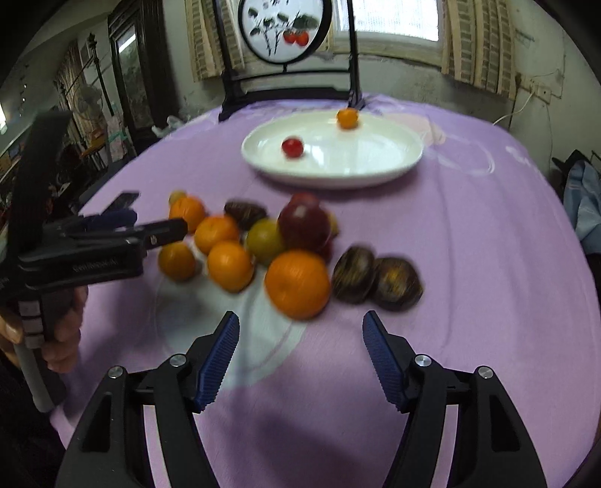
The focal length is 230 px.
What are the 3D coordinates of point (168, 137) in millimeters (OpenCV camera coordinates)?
(-350, -308, 474)

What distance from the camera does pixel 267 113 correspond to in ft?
1.561

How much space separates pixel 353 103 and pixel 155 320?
0.510 m

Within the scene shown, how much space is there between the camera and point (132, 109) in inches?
45.45

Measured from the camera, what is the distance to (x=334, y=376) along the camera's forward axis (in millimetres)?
135

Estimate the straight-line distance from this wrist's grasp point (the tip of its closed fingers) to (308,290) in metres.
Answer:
0.020

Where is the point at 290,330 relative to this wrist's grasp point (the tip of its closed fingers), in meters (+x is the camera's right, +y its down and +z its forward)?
(-0.009, 0.017, 0.030)

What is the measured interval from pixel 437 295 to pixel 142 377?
0.198 metres

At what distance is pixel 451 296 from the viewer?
15.8cm

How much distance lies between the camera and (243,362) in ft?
0.482

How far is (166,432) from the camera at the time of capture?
4.0 cm

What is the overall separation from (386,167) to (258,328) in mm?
247

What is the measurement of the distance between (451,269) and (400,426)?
0.448ft

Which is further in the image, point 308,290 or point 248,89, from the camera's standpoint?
point 248,89

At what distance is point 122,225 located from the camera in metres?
0.182

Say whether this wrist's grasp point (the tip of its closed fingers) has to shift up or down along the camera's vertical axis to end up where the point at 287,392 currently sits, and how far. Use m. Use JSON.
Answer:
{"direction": "down", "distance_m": 0.052}

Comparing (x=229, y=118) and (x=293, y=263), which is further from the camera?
(x=229, y=118)

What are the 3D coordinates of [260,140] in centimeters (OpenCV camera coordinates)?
(-6.5, -18.3, 33.2)

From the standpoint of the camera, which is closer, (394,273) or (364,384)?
(364,384)

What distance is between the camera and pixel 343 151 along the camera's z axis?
313 millimetres

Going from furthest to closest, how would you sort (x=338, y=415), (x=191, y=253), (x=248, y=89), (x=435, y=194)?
1. (x=248, y=89)
2. (x=435, y=194)
3. (x=191, y=253)
4. (x=338, y=415)

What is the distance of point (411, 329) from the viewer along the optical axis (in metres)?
0.149

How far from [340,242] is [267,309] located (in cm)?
8.8

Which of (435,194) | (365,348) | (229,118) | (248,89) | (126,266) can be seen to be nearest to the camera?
(126,266)

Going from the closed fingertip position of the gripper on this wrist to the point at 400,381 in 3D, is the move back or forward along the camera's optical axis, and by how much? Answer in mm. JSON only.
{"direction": "back", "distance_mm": 61}

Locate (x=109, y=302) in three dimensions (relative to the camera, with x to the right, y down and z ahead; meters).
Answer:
(-0.215, 0.053, 0.188)

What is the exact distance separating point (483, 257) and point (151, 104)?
182.6cm
